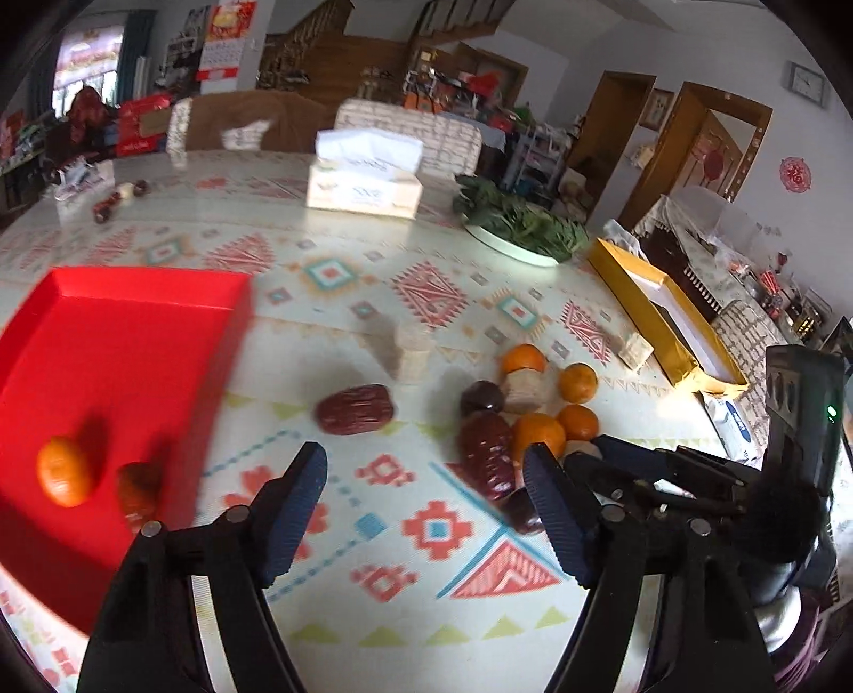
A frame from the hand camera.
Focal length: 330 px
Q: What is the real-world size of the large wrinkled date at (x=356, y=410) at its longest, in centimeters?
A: about 4.2 cm
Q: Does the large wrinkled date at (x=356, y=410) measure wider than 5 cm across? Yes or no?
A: no
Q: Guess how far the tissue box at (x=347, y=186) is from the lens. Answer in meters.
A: about 0.344 m
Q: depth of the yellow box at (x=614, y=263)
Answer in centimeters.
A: about 44.9 cm
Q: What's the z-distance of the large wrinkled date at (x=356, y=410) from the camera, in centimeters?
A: about 16.8 cm
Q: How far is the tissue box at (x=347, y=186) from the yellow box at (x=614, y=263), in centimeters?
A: about 41.3 cm
